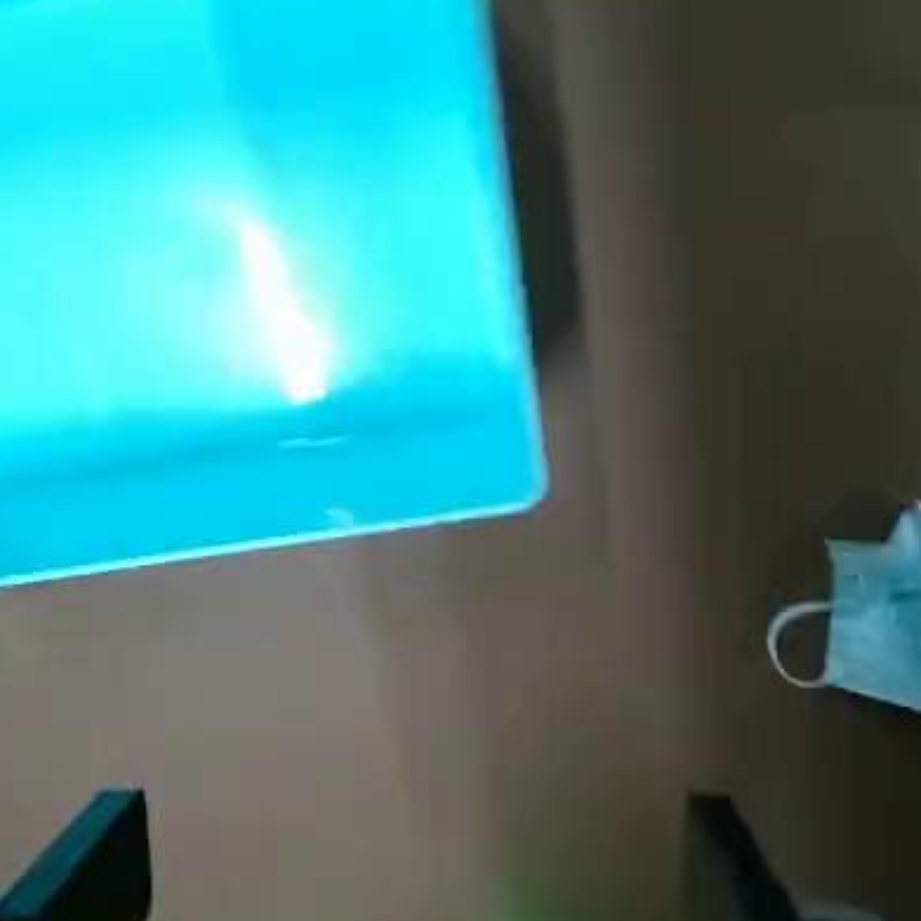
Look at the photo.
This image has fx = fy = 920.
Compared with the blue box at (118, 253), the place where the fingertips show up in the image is lower.
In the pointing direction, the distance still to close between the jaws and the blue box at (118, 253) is 286 mm.
